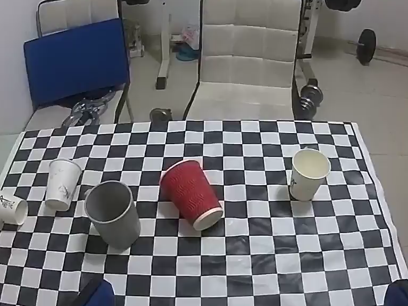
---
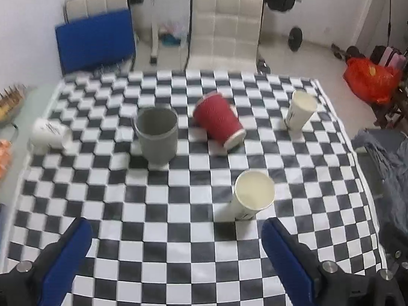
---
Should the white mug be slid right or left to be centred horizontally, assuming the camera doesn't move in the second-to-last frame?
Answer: Left.
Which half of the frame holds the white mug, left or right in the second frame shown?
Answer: Left.
